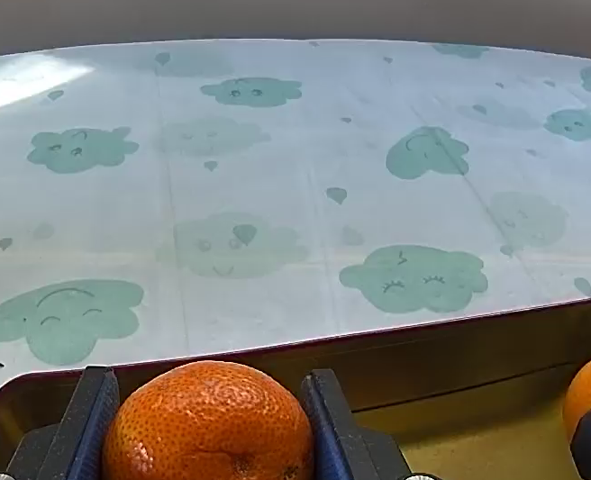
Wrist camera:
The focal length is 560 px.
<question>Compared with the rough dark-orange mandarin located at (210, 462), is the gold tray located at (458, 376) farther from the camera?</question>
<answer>Yes.</answer>
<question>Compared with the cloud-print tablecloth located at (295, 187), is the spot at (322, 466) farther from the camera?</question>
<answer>No.</answer>
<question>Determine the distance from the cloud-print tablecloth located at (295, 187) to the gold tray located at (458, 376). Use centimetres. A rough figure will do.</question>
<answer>14</answer>
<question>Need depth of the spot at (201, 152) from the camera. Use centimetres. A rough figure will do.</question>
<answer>31</answer>
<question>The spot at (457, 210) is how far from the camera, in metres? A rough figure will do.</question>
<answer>0.29</answer>
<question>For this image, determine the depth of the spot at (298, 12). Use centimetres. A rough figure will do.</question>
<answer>53</answer>
